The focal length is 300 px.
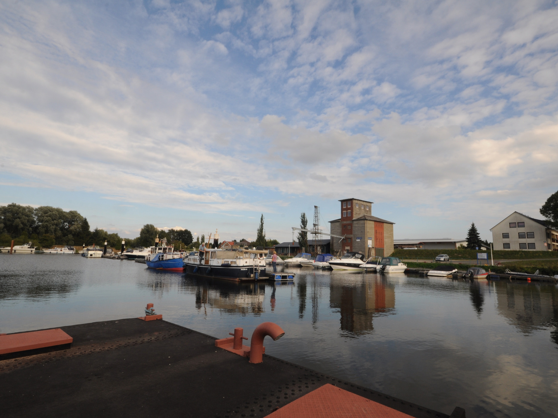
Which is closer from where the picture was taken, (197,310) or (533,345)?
(533,345)

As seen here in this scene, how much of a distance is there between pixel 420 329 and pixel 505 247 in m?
74.8

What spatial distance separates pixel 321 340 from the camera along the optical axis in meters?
13.4

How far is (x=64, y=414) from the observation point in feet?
15.6

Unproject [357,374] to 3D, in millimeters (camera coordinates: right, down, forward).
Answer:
(2541, 5373, 9613)

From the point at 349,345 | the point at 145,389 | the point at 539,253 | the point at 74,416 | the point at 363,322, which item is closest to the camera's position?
the point at 74,416

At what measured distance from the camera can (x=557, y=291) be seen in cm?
3136

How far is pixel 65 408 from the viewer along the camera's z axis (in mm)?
4884

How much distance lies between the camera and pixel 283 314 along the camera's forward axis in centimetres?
1941

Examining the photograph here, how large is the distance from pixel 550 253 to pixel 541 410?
7020 centimetres

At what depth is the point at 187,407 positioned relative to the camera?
5.01 m

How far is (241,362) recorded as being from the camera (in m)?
7.11

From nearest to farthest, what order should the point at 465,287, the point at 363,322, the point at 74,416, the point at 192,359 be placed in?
the point at 74,416, the point at 192,359, the point at 363,322, the point at 465,287

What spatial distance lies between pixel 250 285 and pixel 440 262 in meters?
43.7

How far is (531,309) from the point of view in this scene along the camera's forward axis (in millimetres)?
22111

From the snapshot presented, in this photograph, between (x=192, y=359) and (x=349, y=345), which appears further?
(x=349, y=345)

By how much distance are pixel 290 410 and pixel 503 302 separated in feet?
92.2

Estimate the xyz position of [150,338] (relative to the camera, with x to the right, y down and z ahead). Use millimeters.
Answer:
(-3898, 3933, 9006)

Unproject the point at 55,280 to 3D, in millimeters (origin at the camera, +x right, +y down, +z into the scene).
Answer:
(-26122, 8352, 34609)

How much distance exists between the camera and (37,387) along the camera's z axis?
556 cm

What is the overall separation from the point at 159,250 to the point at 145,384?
71438mm

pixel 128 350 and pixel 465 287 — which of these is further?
pixel 465 287

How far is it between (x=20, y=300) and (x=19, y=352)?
18907mm
